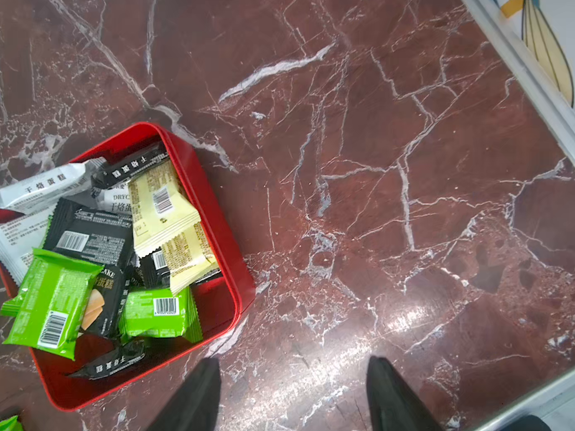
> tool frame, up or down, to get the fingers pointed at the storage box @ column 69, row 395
down
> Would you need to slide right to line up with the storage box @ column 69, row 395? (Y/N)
N
